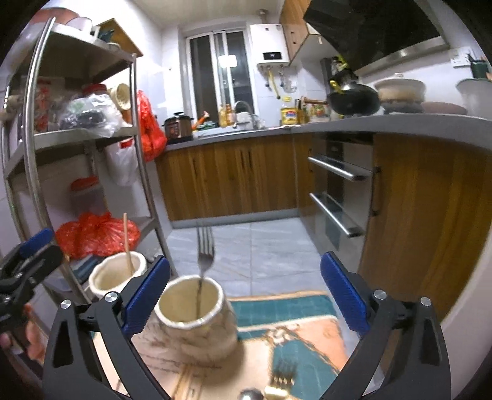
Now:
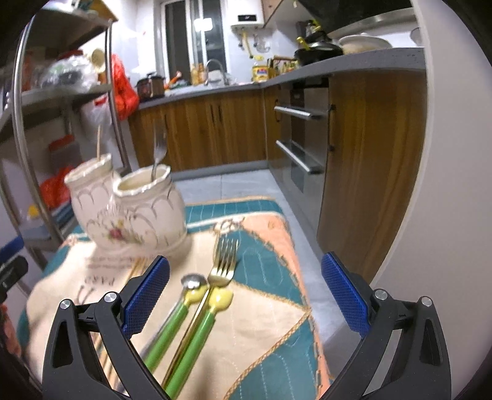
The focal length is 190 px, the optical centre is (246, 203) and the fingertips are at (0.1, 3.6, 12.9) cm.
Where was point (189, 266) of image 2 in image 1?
[244, 379]
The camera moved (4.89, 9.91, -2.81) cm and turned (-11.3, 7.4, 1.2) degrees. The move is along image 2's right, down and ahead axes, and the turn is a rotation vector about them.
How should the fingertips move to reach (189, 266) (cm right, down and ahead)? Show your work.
In image 1: (244, 379)
Lens distortion: too large to triangulate
Estimated depth ≈ 21.5 cm
Right of the camera ≈ -6.9 cm
Down from the camera ≈ 7.7 cm
From the fingertips = (right, down, depth) - fingertips = (-6.9, 7.7, 21.5) - (0.1, 3.6, 12.9) = (-7.0, 4.1, 8.6) cm
Between the fingers? no
